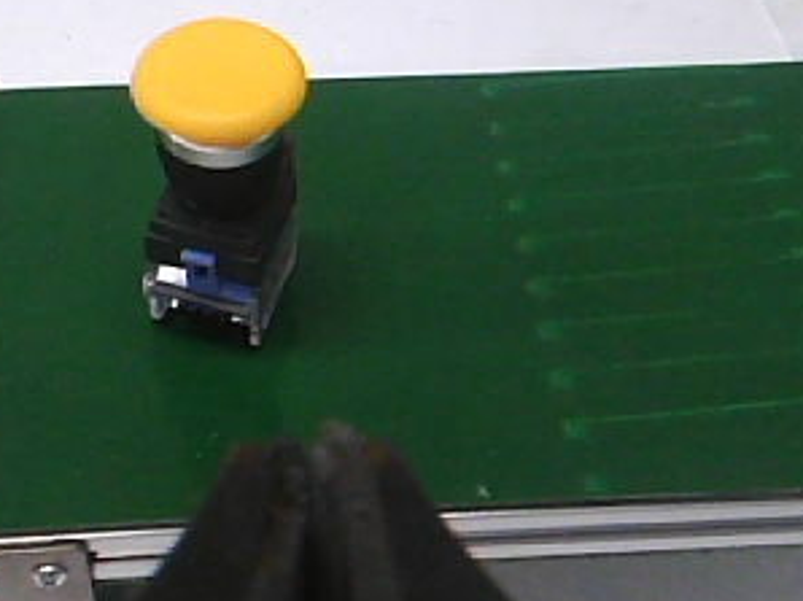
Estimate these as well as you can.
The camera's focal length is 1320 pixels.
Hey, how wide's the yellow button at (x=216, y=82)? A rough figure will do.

About 0.04 m

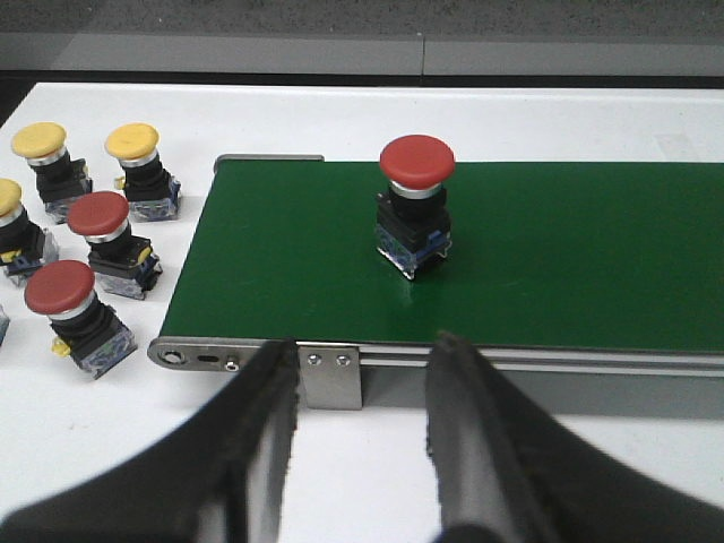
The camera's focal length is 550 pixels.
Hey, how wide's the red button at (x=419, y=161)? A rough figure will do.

About 0.04 m

